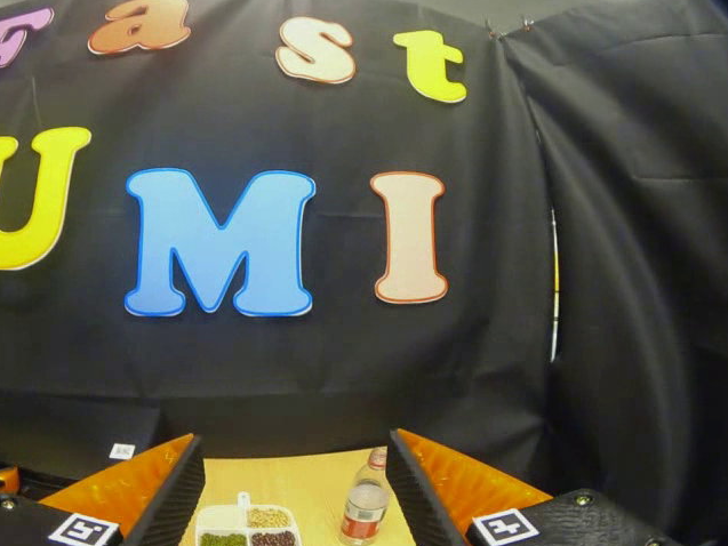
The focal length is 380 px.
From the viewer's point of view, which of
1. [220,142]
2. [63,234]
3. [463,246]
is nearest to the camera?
[63,234]

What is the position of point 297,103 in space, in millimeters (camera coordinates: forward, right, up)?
(697, -123, 410)

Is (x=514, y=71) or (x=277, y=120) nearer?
(x=277, y=120)

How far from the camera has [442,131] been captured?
2.807 feet

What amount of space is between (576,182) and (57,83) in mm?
1296

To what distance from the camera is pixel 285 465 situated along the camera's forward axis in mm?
636

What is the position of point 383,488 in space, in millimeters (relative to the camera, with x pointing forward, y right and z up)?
(414, 41, -322)

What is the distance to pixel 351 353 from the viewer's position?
73.2cm

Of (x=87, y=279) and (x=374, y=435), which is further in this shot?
(x=374, y=435)

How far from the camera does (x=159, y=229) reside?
0.574 metres

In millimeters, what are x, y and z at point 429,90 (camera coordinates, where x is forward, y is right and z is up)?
(859, 196, 543)

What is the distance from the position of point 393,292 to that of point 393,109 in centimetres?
48.9

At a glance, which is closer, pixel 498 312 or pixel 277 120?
pixel 277 120

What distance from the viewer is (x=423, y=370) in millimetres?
808

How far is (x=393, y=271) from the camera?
0.768 meters

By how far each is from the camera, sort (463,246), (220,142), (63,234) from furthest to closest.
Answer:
(463,246) > (220,142) > (63,234)

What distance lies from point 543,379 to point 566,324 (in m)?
0.180

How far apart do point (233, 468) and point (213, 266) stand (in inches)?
17.86

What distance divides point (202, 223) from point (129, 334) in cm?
26.9

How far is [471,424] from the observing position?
0.861 m

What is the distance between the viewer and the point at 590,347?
2.601ft

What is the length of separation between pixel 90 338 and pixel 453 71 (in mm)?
1181

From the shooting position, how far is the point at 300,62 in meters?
0.710
